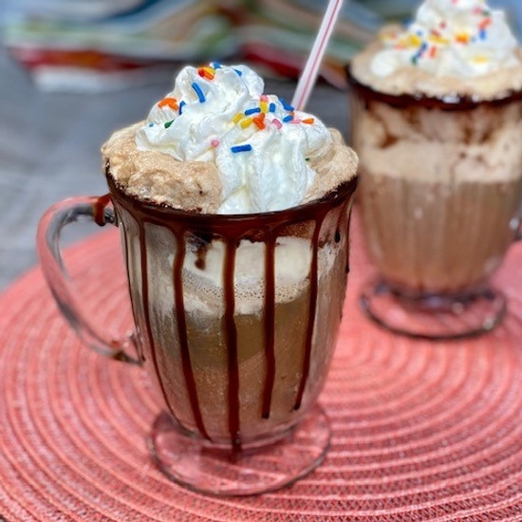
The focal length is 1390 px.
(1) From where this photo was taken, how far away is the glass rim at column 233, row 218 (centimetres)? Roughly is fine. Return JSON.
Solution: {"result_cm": 48}
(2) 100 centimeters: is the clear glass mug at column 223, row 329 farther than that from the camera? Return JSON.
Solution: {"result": false}
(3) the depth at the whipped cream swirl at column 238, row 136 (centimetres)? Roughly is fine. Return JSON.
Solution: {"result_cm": 50}
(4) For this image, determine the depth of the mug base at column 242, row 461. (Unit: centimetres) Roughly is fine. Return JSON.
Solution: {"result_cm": 56}
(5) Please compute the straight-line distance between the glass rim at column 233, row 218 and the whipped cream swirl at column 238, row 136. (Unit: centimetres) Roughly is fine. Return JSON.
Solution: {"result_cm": 4}
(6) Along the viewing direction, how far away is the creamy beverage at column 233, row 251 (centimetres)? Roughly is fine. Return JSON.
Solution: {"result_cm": 49}
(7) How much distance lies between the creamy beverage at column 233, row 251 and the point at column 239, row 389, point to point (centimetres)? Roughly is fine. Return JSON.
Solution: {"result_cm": 6}
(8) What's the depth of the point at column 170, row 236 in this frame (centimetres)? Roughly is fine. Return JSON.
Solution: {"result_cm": 50}
